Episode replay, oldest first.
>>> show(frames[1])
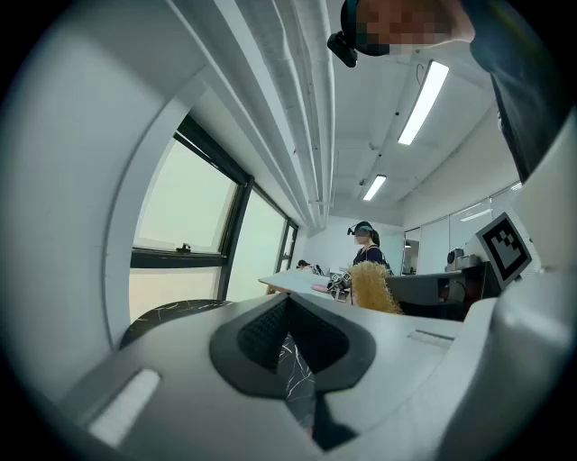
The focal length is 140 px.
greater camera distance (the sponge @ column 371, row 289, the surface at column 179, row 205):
the surface at column 179, row 205
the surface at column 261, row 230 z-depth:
2.04 m
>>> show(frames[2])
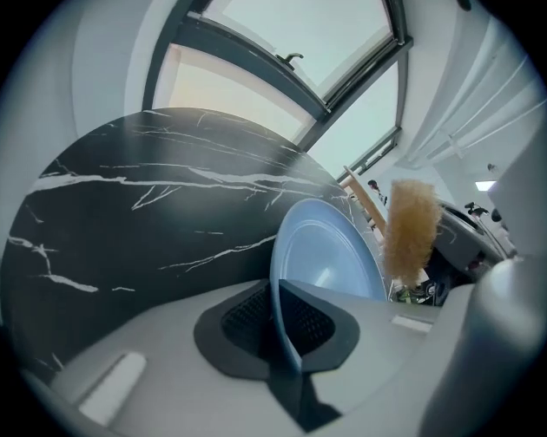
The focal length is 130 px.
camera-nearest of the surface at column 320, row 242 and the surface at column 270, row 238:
the surface at column 270, row 238
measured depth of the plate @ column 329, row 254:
0.18 m
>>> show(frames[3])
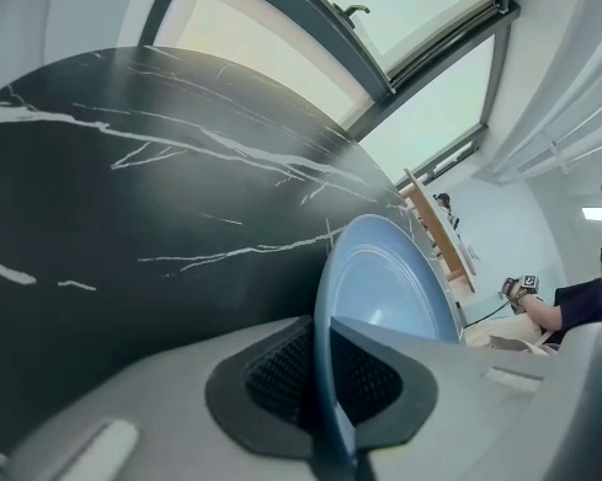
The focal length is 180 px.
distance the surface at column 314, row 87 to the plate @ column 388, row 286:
0.77 m
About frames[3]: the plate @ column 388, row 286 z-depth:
0.17 m
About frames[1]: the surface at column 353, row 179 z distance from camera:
3.59 m
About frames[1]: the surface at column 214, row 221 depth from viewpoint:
1.13 m
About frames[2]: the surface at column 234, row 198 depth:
0.15 m
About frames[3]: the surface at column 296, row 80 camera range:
0.54 m
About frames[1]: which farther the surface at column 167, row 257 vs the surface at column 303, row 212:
the surface at column 303, row 212
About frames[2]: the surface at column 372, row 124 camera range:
1.11 m
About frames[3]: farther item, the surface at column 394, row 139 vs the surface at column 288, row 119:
the surface at column 394, row 139
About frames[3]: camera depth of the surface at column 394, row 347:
0.07 m
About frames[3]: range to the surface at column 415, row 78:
0.57 m
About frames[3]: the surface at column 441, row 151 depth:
1.73 m
